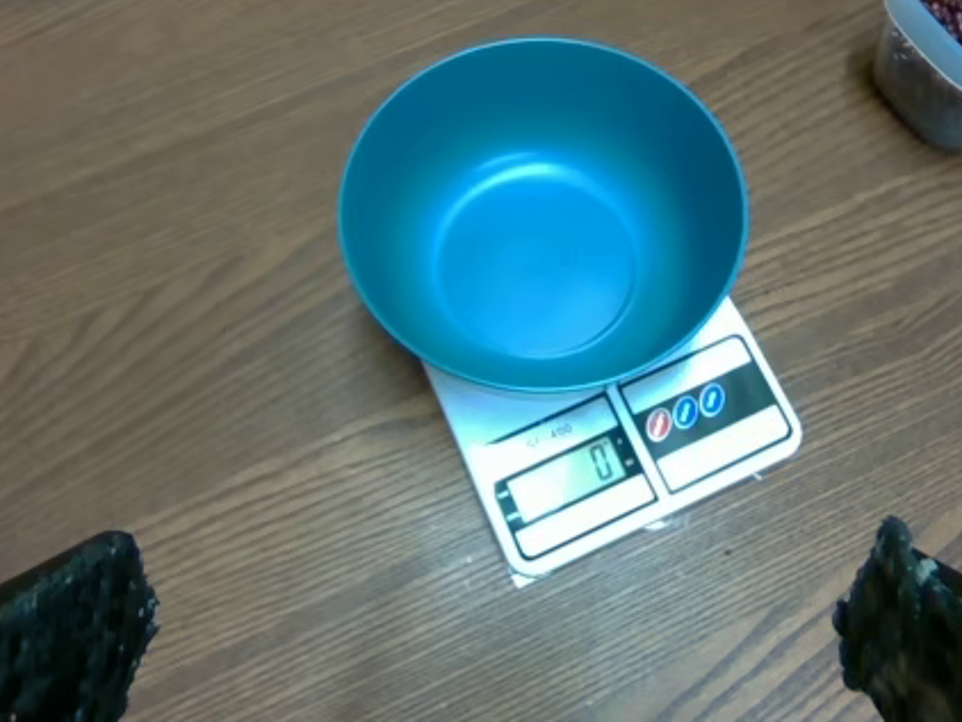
[INFO] the bowl near (543, 210) left/right of gripper: right
[INFO] fingertip approach offset of the bowl near (543, 210): 11 inches
[INFO] tool tip to the scale near (657, 449): 10 inches
